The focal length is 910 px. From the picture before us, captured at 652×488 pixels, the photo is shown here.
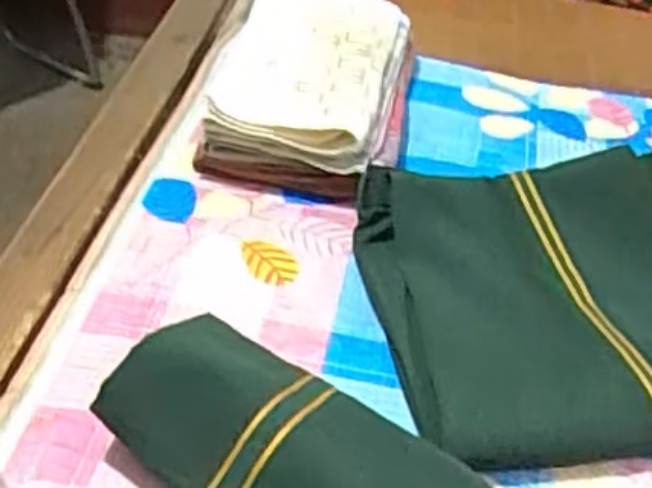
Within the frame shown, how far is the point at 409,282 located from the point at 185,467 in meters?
0.289

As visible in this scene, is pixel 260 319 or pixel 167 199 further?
pixel 167 199

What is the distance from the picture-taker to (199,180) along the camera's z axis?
917 mm

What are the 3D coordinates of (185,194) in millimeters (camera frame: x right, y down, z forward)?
(-139, -49, 908)

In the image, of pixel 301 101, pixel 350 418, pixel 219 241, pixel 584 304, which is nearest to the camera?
pixel 350 418

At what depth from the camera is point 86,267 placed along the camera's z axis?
82.3cm

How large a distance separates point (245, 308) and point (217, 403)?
0.168 meters

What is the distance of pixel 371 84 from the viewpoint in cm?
97.0

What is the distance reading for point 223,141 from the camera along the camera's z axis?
0.899 metres

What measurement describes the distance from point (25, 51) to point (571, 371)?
2.199 metres

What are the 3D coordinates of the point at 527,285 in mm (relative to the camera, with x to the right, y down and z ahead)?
(170, 35, 764)

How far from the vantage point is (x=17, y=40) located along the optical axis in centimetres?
254.6

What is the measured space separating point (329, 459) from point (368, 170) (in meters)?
0.341

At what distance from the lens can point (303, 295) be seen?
79.3cm

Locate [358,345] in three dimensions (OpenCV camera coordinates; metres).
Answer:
(0.027, 0.084, 0.753)

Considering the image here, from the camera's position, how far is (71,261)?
0.827 metres

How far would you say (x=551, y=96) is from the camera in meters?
1.135

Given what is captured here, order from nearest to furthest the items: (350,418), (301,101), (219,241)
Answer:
(350,418)
(219,241)
(301,101)

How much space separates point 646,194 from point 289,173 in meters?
0.339

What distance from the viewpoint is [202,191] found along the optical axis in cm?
91.2

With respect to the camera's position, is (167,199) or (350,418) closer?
(350,418)

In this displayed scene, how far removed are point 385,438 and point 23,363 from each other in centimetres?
30.4

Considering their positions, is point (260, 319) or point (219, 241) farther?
point (219, 241)
